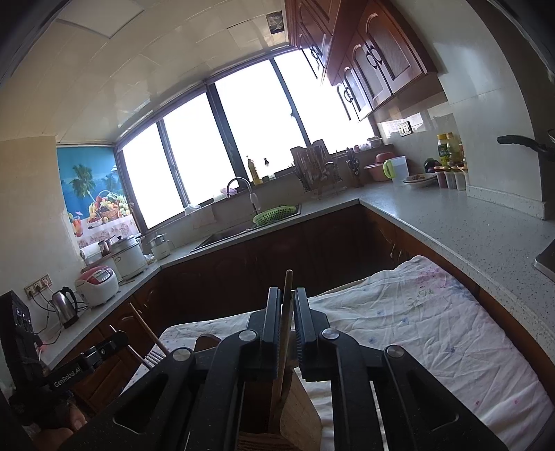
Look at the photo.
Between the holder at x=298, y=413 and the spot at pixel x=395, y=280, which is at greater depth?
The spot at pixel x=395, y=280.
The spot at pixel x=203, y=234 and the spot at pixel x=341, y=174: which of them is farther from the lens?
The spot at pixel x=203, y=234.
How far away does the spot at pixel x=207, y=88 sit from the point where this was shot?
About 5 ft.
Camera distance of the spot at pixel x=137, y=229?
About 7 ft.
